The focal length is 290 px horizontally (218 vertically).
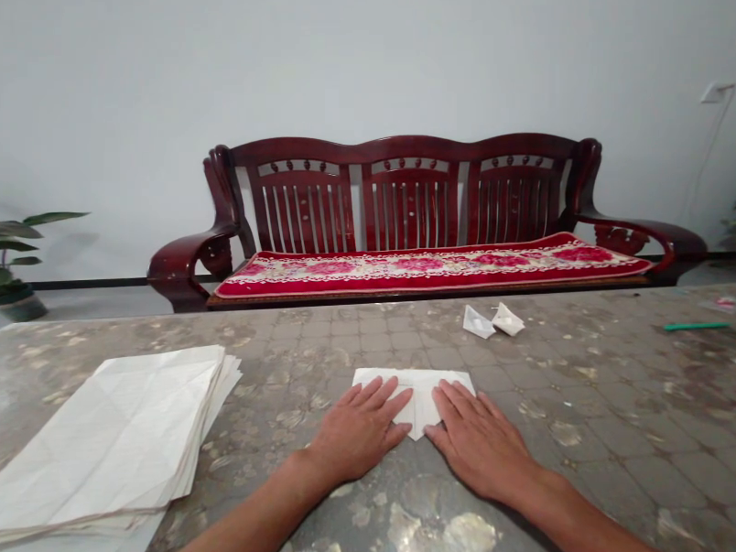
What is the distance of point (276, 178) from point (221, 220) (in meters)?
0.34

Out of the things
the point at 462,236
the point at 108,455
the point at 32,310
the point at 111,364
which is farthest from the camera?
the point at 32,310

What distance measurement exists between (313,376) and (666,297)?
2.723ft

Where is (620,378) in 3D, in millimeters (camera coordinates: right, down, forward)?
(395, 214, 443)

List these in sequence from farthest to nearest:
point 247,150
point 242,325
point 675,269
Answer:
1. point 247,150
2. point 675,269
3. point 242,325

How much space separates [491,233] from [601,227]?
459 millimetres

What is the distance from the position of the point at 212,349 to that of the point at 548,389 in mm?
536

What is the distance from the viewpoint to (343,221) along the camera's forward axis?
1360 mm

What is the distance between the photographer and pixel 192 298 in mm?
943

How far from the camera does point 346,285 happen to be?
1005 mm

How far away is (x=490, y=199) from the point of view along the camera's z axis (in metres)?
1.35

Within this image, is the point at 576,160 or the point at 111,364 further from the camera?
the point at 576,160

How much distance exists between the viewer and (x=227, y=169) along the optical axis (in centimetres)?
121.8

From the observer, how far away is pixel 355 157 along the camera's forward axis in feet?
4.07

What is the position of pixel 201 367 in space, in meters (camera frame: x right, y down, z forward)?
(-0.260, 0.189, 0.462)

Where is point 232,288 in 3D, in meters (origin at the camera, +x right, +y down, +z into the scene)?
(-0.466, 0.056, 1.005)

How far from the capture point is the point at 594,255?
1196 mm

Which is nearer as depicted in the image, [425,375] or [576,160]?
[425,375]

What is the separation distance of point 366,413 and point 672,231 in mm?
1346

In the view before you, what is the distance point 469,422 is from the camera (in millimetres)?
351

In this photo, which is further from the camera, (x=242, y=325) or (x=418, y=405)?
(x=242, y=325)

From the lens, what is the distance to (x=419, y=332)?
22.30 inches

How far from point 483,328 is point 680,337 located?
37.4 centimetres
